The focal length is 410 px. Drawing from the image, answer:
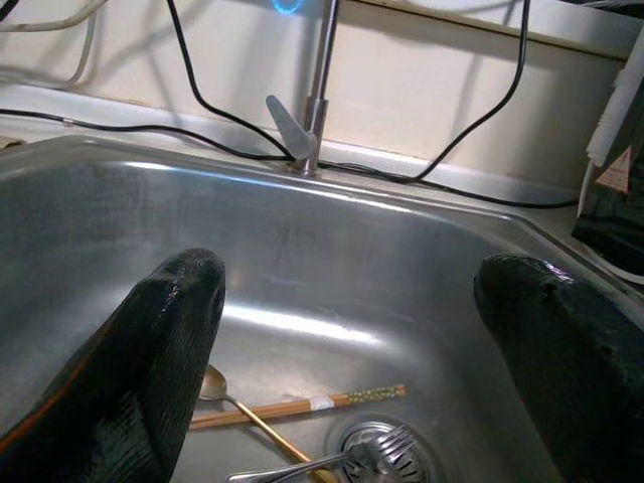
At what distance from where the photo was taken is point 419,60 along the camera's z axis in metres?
0.512

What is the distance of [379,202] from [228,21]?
28.7 centimetres

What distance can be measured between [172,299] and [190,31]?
520 mm

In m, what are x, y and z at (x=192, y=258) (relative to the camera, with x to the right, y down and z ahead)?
(-0.029, 0.005, 0.091)

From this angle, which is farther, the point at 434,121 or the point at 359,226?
the point at 434,121

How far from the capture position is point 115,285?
1.490 ft

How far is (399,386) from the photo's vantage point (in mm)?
460

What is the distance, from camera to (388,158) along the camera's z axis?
554 millimetres

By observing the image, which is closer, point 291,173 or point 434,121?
point 291,173

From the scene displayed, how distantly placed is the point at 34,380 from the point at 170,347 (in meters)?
0.391

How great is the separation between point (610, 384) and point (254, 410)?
0.377 metres

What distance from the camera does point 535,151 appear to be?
0.558 m

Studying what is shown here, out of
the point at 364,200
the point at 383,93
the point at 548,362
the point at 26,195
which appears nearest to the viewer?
the point at 548,362

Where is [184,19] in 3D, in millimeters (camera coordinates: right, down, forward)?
(-167, -260, 496)

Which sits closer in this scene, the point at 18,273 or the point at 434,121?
the point at 18,273

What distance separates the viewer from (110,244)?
440 millimetres

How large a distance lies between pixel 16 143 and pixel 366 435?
1.461 ft

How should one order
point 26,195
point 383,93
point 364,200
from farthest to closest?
point 383,93 → point 364,200 → point 26,195

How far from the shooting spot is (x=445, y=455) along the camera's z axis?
389 mm

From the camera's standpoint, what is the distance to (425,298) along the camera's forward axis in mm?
477

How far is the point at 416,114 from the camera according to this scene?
538 millimetres

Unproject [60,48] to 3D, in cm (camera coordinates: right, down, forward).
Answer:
(-32.3, -22.9, 50.7)

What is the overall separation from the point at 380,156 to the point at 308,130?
0.122 metres
